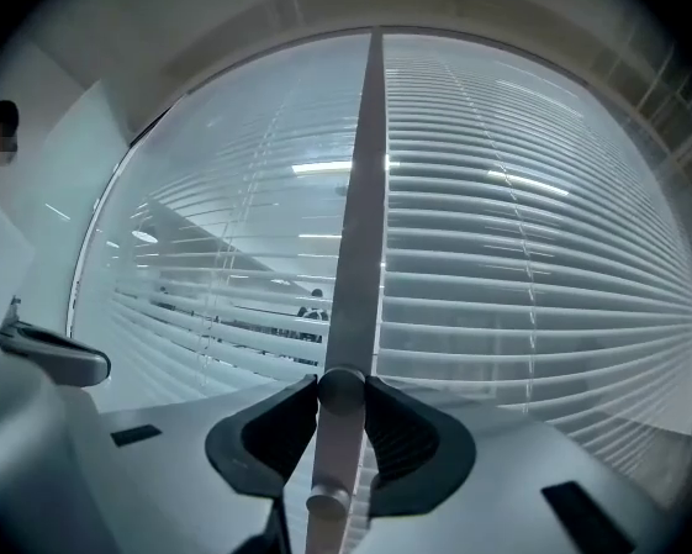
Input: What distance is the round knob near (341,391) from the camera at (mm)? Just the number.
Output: 108
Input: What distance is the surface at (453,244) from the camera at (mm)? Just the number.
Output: 159
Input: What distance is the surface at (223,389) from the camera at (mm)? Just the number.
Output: 161
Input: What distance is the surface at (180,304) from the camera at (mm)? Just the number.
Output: 202
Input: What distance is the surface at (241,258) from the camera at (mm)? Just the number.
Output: 202
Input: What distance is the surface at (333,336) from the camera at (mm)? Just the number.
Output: 131
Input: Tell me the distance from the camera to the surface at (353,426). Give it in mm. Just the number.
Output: 109
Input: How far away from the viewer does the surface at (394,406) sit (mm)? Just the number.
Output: 76
